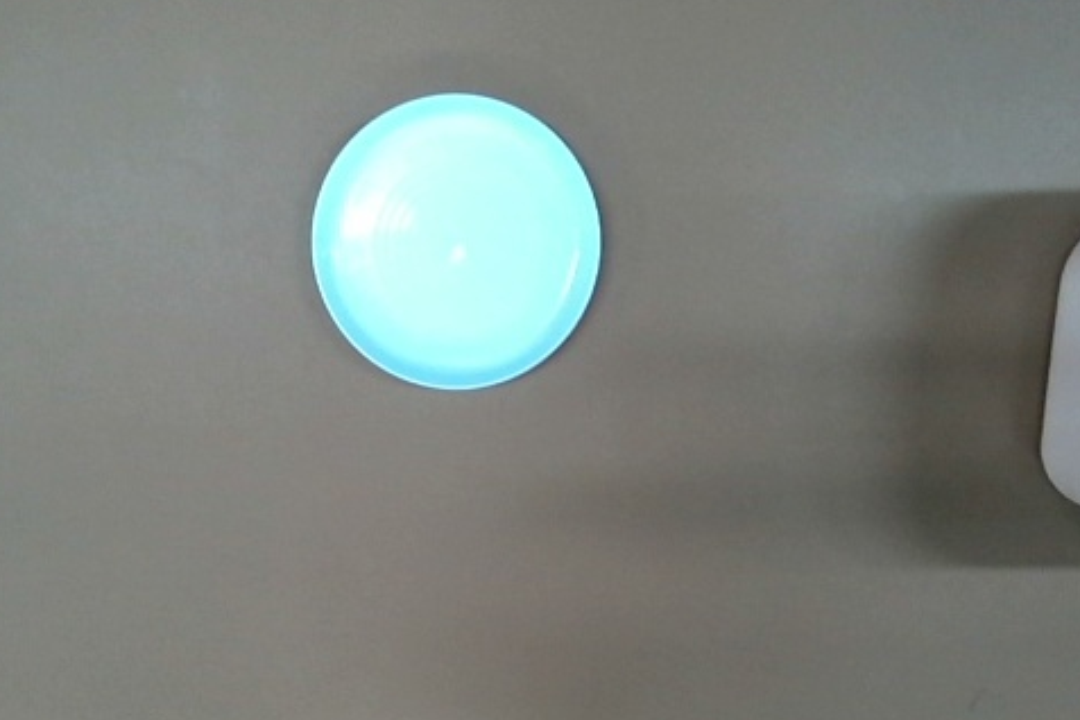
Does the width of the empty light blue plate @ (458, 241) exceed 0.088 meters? Yes
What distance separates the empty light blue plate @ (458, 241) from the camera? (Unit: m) 0.58 meters
